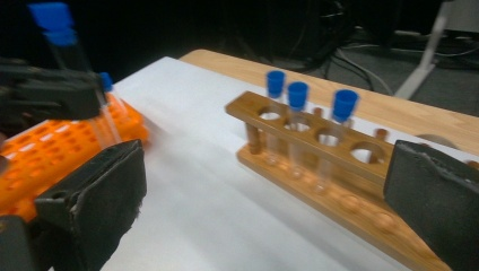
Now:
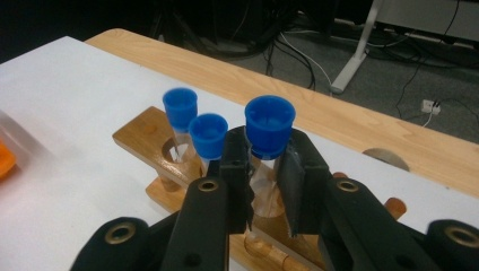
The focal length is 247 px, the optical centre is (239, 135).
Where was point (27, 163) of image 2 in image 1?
[153, 138]
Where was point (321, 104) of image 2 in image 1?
[375, 100]
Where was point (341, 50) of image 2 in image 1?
[405, 62]
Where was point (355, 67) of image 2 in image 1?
[420, 78]
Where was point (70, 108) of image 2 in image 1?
[176, 105]
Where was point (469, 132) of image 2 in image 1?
out of view
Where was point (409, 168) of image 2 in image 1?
[459, 148]
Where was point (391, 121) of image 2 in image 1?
[443, 112]
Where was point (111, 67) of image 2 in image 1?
[201, 76]
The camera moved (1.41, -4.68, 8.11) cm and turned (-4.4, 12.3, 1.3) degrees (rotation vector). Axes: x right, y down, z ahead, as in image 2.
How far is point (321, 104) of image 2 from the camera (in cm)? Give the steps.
Match in image 1: (375, 100)
Lens distortion: small
Corrected for the turn = (375, 100) rotated by (4.4, -12.3, -1.3) degrees = (313, 82)
Disparity in y = 82 - 104 = -22 px
Pixels from centre = 82 - 135 = -53 px
Depth = (focal length × move down - pixels from centre × move ahead) / disparity = (247 × (-4.68) - (-53) × 8.11) / (-22) = (-1155.96 - (-429.83)) / (-22) = -726.13 / (-22) = 33.0 cm
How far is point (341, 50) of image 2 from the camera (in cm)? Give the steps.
Match in image 1: (405, 62)
Lens distortion: small
Corrected for the turn = (405, 62) rotated by (4.4, -12.3, -1.3) degrees = (338, 47)
Disparity in x = 338 - 341 = -3 px, too small to triangulate
Depth ≈ 161.9 cm
